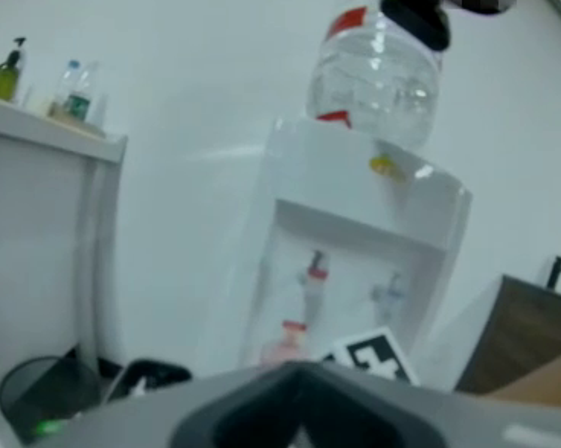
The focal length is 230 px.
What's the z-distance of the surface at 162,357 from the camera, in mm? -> 596 millimetres
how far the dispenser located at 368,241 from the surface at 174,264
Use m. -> 0.512 metres
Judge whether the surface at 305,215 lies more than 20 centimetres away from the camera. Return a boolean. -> true
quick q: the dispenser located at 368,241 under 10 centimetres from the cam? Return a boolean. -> false
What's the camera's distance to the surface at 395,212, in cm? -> 26.3 centimetres
